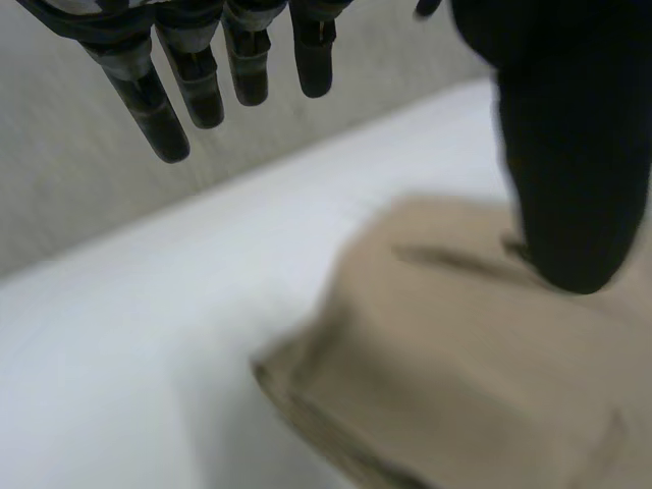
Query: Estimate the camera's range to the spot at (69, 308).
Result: 461 millimetres
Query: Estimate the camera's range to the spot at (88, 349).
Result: 386 millimetres
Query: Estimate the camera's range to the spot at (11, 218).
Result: 552 millimetres
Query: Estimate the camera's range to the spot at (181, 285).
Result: 435 millimetres
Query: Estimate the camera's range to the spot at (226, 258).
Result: 462 millimetres
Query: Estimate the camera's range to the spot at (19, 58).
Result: 505 millimetres
